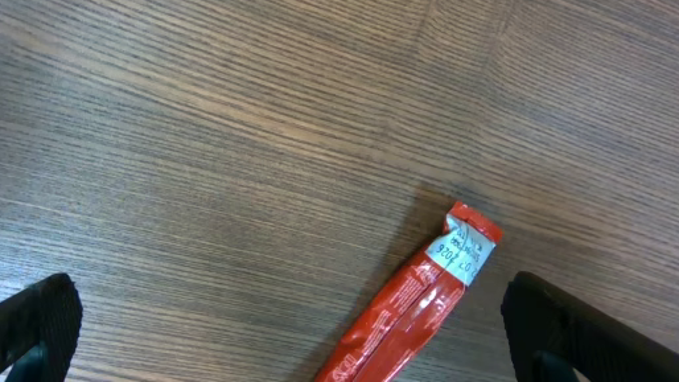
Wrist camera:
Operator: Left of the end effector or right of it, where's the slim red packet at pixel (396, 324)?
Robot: right
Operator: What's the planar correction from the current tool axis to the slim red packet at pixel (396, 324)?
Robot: 48 millimetres to the right / 90 millimetres down
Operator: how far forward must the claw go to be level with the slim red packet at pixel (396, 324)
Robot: 71 millimetres
